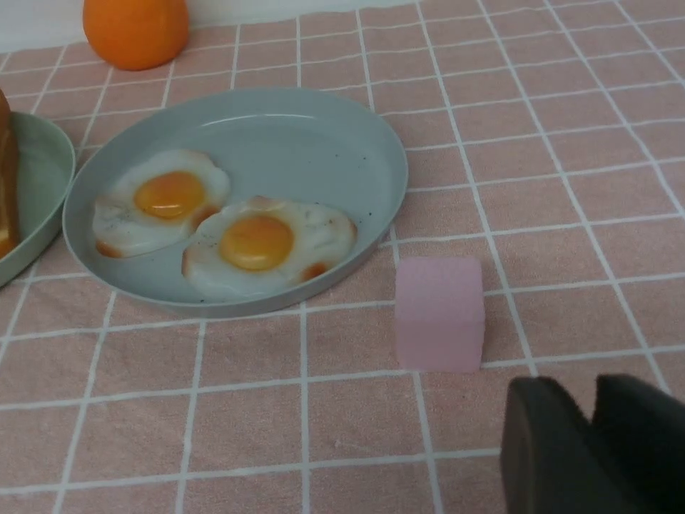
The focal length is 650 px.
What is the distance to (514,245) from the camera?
32.6cm

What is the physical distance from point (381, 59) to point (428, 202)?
163 millimetres

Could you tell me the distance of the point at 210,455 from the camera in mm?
255

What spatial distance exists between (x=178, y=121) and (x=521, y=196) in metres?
0.217

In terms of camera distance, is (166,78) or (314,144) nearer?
(314,144)

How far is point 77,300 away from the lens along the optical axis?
1.059 ft

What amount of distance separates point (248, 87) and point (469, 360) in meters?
0.280

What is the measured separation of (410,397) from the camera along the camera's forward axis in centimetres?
26.7

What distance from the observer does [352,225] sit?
33.3cm

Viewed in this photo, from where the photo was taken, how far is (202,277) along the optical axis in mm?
321

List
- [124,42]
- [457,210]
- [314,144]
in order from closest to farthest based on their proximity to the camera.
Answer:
[457,210]
[314,144]
[124,42]

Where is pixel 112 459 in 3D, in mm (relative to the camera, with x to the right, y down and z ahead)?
(-93, 82, 258)

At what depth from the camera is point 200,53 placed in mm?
505

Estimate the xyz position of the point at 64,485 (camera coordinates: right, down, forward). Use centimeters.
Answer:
(-11.0, 9.1, 25.1)

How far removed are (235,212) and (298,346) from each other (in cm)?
9.2

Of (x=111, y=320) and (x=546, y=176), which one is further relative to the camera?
(x=546, y=176)

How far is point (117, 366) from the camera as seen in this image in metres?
0.291

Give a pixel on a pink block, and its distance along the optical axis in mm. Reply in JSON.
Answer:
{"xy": [439, 313], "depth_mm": 259}
